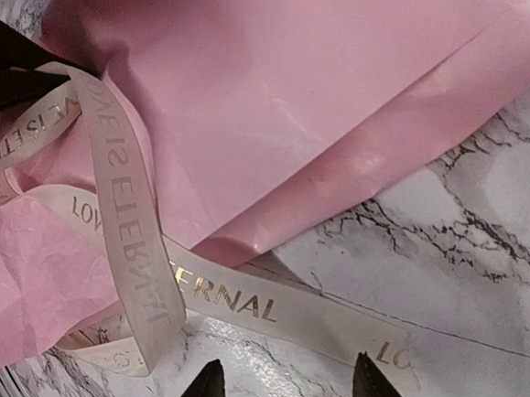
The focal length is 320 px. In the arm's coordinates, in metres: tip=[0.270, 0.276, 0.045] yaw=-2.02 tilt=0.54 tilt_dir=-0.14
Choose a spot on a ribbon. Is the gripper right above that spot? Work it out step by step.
Ribbon: pixel (275, 315)
Where the gripper would land: (301, 341)
Error right in the picture ≈ -0.011 m
Error up in the picture ≈ 0.012 m
Picture right, in the arm's axes = (cos(yaw), sin(yaw)) = (cos(-2.02), sin(-2.02)) = (-0.434, -0.901)
Picture up, in the arm's axes = (-sin(yaw), cos(yaw)) = (0.901, -0.434)
Move = error right × picture right + error up × picture up = -0.011 × (-0.434, -0.901) + 0.012 × (0.901, -0.434) = (0.016, 0.005) m
New position = tip + move = (0.270, 0.276) + (0.016, 0.005) = (0.286, 0.281) m
Distance to move = √(0.016² + 0.005²) = 0.017 m
Lined up (within 0.02 m)? 0.017 < 0.02, so yes
